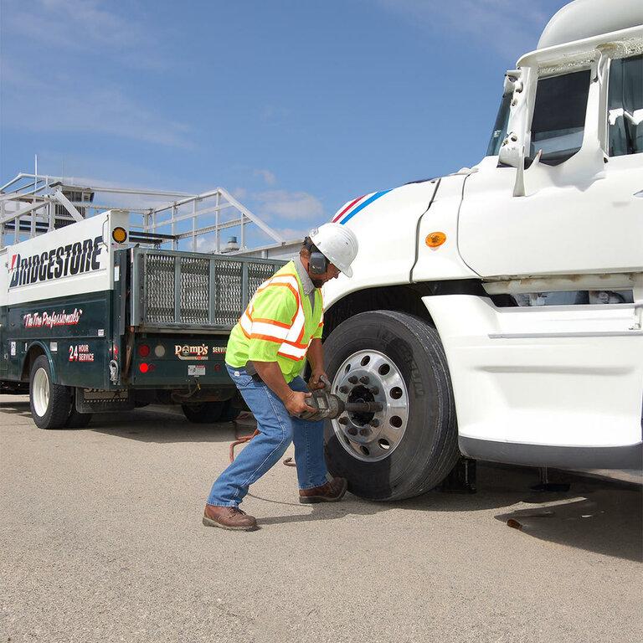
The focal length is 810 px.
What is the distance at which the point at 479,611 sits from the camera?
3193 mm

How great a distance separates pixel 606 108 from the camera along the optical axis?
4.02m

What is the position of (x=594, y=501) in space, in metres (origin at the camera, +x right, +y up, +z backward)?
(1.76, -1.16, -5.20)

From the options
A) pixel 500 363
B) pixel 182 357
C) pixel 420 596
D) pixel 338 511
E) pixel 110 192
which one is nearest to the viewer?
pixel 420 596

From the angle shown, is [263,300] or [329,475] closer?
[263,300]

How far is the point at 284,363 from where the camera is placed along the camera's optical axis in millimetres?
4492

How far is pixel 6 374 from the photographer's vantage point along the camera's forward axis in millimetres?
10734

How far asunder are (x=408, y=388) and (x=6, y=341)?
780 centimetres

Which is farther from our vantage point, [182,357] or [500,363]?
[182,357]

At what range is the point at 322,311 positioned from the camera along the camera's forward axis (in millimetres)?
4848

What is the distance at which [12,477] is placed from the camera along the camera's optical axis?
19.8ft

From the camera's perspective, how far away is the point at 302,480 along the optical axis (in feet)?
16.3

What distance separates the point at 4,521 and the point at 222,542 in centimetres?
140

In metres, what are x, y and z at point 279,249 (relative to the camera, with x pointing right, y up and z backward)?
(-0.56, 0.96, -10.73)

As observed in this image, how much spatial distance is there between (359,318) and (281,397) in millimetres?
917

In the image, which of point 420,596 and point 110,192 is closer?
point 420,596

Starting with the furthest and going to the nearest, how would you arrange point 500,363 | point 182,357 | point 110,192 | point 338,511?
point 110,192 → point 182,357 → point 338,511 → point 500,363

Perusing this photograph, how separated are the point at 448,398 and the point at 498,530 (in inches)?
30.4

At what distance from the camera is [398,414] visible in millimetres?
4648

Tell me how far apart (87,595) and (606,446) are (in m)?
2.32

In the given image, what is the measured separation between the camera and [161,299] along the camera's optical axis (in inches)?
325

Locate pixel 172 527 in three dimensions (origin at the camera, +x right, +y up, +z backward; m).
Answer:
(-0.82, -1.13, -4.43)

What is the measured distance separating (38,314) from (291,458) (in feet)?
15.7
